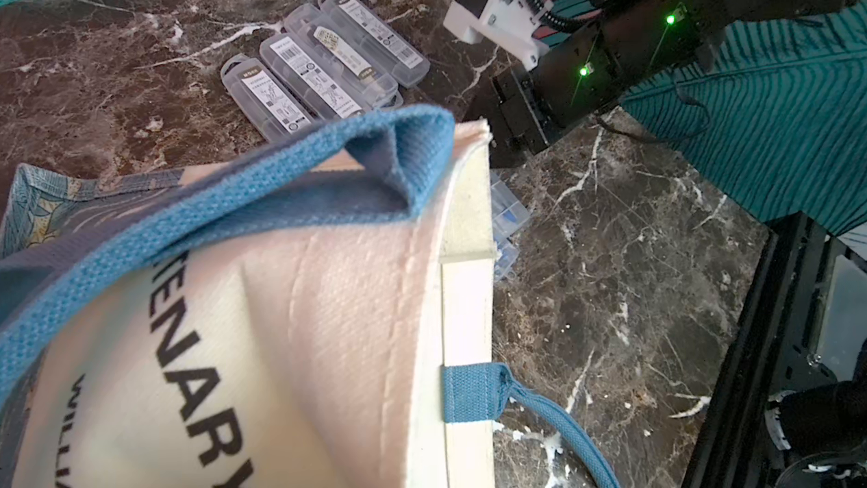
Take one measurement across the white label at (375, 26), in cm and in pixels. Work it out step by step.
Physical size ≈ 10.3 cm
Edge pixels: (347, 1), (417, 64)
Apparent size = √((417 − 347)² + (64 − 1)²) = 94 px
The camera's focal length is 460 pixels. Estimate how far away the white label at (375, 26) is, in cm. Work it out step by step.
Distance = focal length × physical size / apparent size = 460 × 10.3 / 94 = 50.4 cm
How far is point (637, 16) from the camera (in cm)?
29.6
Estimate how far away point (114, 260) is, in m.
0.11
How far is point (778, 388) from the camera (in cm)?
44.7
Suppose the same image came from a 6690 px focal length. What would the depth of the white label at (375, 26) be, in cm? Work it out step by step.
Distance = focal length × physical size / apparent size = 6690 × 10.3 / 94 = 733.1 cm
